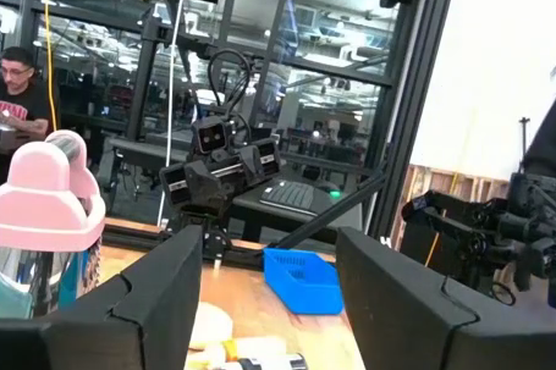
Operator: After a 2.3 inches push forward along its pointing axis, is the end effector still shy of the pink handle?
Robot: yes
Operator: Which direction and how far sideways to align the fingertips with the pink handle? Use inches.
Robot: 5.6 inches left
